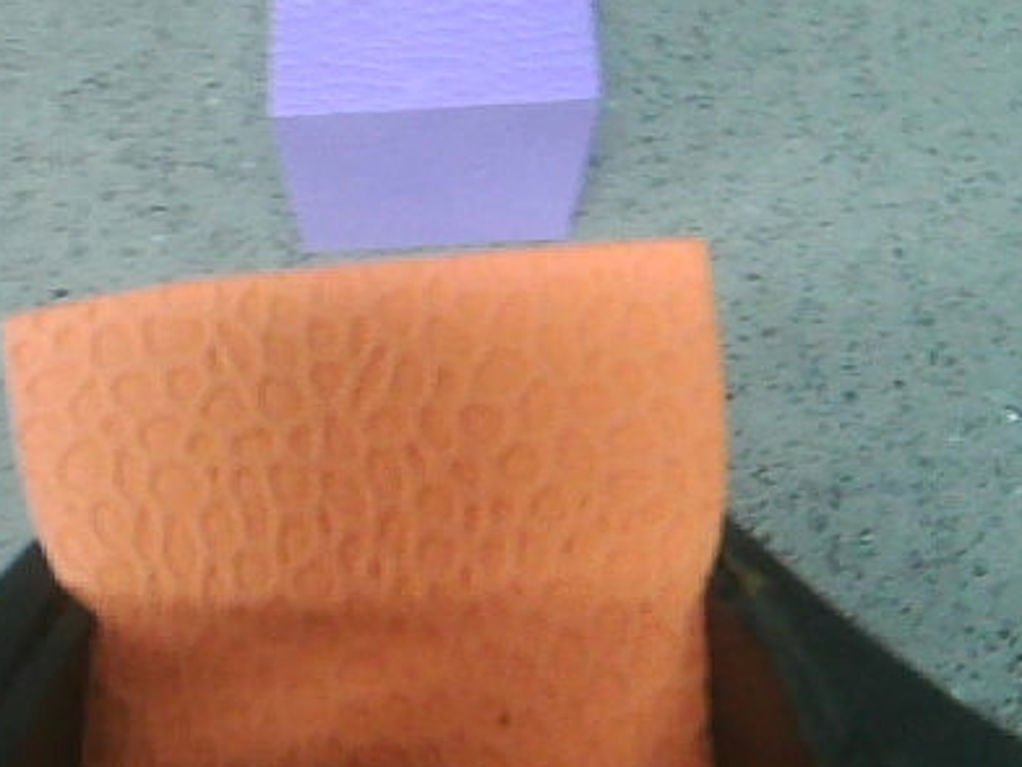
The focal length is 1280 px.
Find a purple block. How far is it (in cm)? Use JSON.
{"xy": [436, 66], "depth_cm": 23.5}
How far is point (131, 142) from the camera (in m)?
0.30
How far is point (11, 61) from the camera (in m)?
0.31
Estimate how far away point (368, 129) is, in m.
0.24
